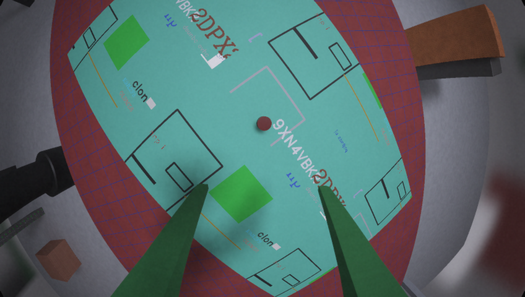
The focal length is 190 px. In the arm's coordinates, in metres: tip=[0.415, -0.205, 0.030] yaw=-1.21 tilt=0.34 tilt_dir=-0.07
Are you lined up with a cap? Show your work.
Cap: at (264, 123)
Where the gripper would land: (250, 152)
Error right in the image ≈ 0.016 m
Error up in the image ≈ 0.037 m
Image right, in the arm's axes = (cos(yaw), sin(yaw)) = (cos(-1.21), sin(-1.21)) = (0.353, -0.936)
Image up, in the arm's axes = (-sin(yaw), cos(yaw)) = (0.936, 0.353)
Move = error right · image right + error up · image up = 0.016 · (0.353, -0.936) + 0.037 · (0.936, 0.353) = (0.040, -0.002) m
Goal = tip + move = (0.415, -0.205) + (0.040, -0.002) = (0.455, -0.207) m
Length of the move = √(0.040² + (-0.002)²) = 0.040 m
Lined up (within 0.02 m)? 0.040 ≥ 0.02, so no
